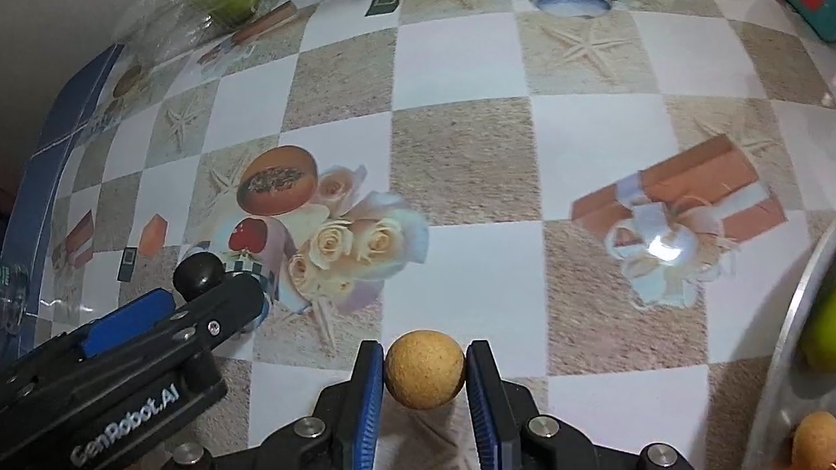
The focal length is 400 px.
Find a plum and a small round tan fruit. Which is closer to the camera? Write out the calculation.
Plum: at (200, 274), depth ≈ 17.2 cm
Small round tan fruit: at (426, 371), depth ≈ 10.7 cm
Depths: 10.7 < 17.2
Closer to the camera: small round tan fruit
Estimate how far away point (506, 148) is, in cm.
16.7
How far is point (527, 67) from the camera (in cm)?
17.5
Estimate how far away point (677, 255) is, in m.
0.135
